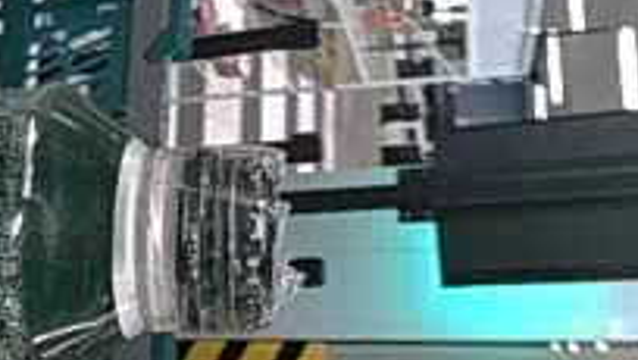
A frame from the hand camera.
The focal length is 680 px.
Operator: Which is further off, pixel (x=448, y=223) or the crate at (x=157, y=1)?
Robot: The farther one is pixel (x=448, y=223).
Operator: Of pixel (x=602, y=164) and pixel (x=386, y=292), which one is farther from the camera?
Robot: Pixel (x=386, y=292), it's more distant.
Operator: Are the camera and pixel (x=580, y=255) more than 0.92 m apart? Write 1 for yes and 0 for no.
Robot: 1
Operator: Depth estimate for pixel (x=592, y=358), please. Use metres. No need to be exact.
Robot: 1.9 m from the camera.
